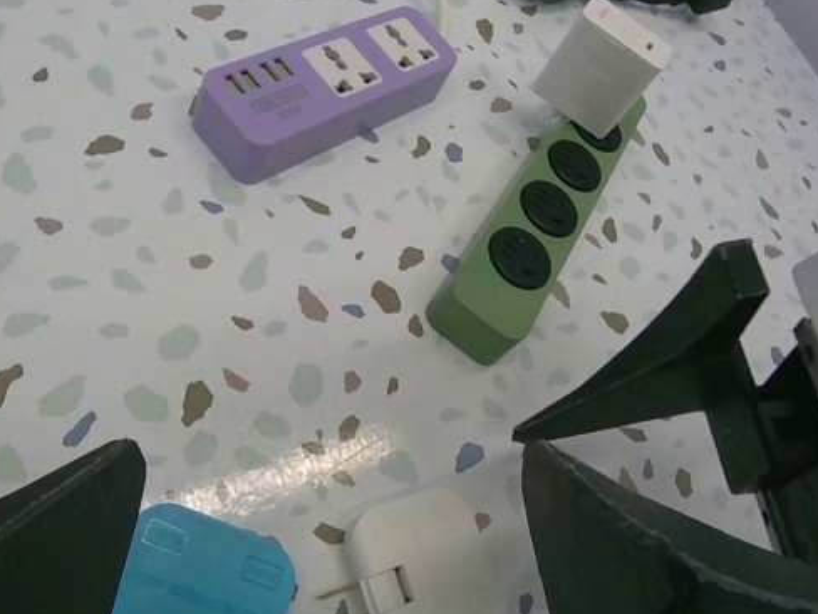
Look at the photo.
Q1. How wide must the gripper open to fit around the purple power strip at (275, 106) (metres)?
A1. 0.056 metres

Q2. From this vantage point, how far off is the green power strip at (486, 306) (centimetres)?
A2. 31.6 centimetres

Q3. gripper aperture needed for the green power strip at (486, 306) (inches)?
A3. 1.9 inches

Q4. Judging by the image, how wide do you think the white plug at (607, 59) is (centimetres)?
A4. 5.3 centimetres

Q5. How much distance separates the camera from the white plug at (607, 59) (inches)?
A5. 14.3 inches

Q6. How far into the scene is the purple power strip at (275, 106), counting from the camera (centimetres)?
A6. 31.6 centimetres

